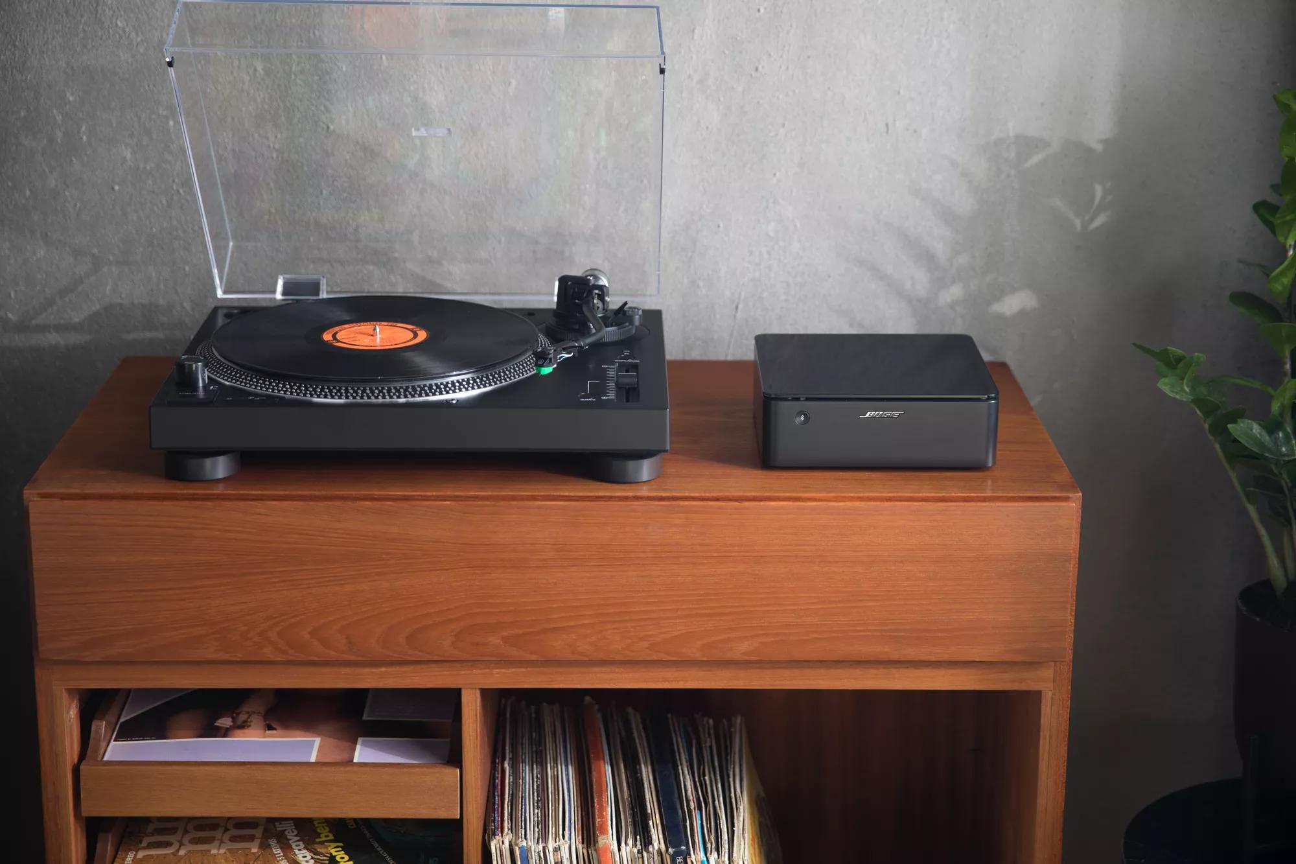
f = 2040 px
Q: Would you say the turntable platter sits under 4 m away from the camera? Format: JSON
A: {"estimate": true}
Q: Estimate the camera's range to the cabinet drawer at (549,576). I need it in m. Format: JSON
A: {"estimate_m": 1.79}
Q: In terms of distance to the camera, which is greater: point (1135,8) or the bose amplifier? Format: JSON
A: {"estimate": "point (1135,8)"}
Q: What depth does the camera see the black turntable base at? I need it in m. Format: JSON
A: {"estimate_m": 1.75}
